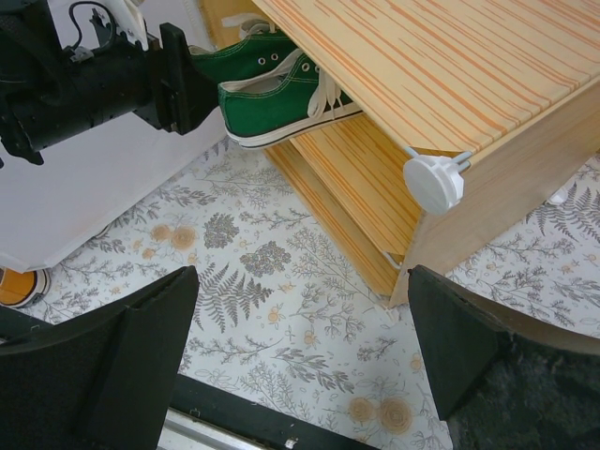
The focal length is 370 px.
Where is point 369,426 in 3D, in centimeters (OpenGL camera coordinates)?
(7.9, -23.4, -43.3)

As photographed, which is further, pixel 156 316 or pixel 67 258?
pixel 67 258

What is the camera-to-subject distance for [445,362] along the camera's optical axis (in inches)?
4.30

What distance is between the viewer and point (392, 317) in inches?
19.01

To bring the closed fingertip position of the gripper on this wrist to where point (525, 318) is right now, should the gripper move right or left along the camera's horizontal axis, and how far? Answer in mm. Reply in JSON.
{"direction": "right", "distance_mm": 55}

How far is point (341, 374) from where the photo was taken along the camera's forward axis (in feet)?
1.515

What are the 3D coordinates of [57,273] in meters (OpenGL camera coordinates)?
(-0.383, -0.068, -0.566)

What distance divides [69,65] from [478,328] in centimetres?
31.9

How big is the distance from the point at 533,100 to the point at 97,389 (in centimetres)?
25.9

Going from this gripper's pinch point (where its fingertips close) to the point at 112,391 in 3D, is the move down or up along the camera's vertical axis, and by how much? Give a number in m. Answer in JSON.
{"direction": "down", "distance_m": 0.019}

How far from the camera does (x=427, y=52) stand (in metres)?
0.250

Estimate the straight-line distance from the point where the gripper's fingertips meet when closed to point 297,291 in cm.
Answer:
37.2

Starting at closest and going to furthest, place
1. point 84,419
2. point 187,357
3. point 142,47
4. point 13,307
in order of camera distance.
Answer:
point 84,419
point 142,47
point 187,357
point 13,307

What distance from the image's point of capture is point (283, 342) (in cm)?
48.6

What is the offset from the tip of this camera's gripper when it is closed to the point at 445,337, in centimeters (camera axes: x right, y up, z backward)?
(4.3, -1.4, 4.0)

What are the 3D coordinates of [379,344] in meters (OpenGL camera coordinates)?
(0.098, -0.149, -0.473)

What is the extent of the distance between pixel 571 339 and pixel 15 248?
600 mm

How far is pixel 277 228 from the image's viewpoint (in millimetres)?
562

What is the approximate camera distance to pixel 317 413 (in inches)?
17.51

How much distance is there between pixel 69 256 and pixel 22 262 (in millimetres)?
77

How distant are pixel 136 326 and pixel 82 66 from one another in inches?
10.73

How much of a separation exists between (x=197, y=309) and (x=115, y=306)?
43.9 centimetres

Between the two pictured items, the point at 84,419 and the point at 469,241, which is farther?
the point at 469,241

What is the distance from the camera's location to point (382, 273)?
49.7 cm

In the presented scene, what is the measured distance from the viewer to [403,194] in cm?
38.8

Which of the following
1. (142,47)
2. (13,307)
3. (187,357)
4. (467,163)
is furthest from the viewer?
(13,307)

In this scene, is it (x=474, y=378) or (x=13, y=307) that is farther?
(x=13, y=307)
